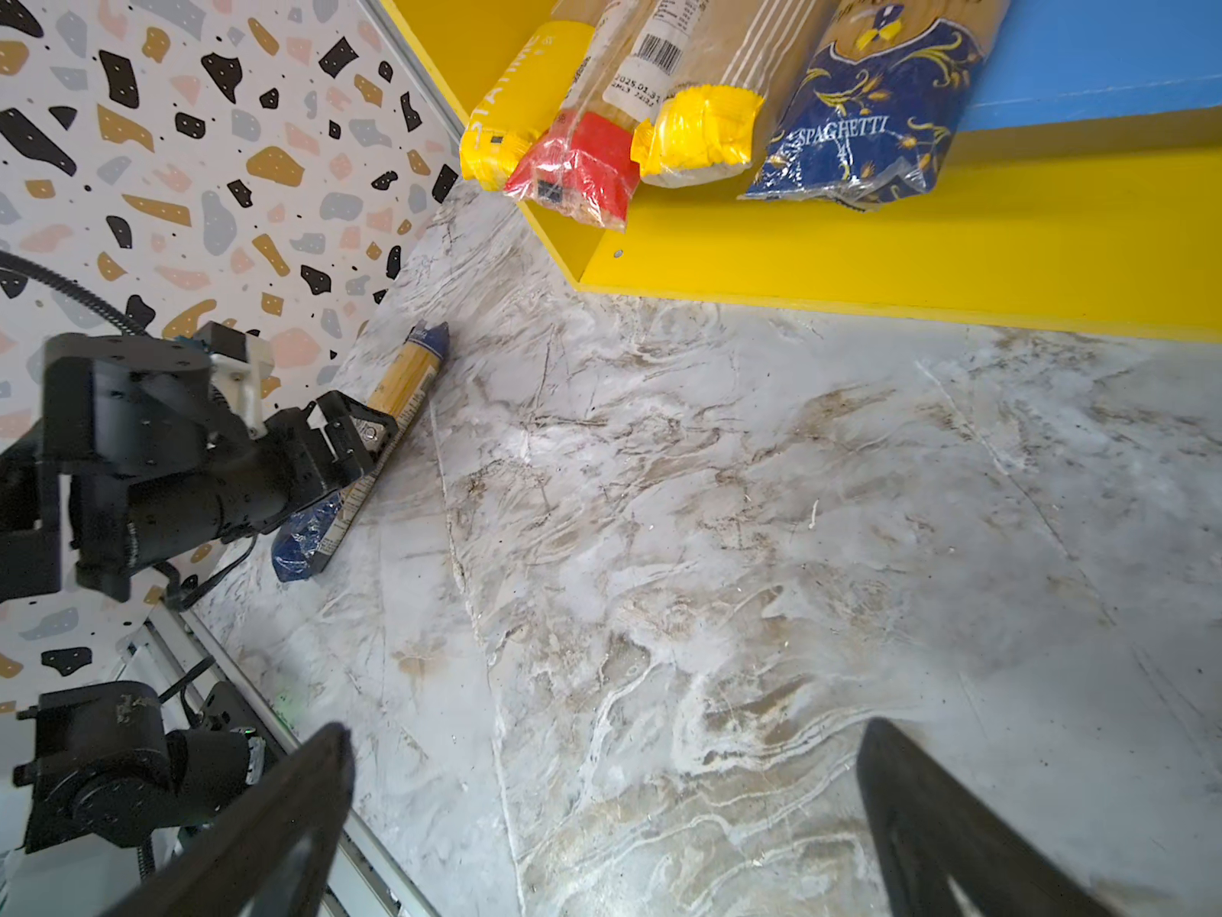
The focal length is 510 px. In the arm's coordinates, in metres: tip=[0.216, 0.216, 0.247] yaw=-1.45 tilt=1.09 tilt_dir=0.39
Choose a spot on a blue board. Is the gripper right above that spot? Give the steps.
Blue board: at (1088, 59)
Where the gripper would land: (801, 779)
Gap right in the image ~ 0.183 m
Gap up in the image ~ 0.234 m
Image right, in the arm's axes = (cos(yaw), sin(yaw)) = (cos(-1.45), sin(-1.45)) = (0.121, -0.993)
Image up, in the arm's axes = (-sin(yaw), cos(yaw)) = (0.993, 0.121)
Move = gap right * image right + gap up * image up = 0.183 * (0.121, -0.993) + 0.234 * (0.993, 0.121) = (0.255, -0.153) m
New position = tip + move = (0.216, 0.216) + (0.255, -0.153) = (0.471, 0.063) m
Length of the move = sqrt(0.255**2 + (-0.153)**2) = 0.297 m
Lined up (within 0.02 m)? 0.297 >= 0.02, so no
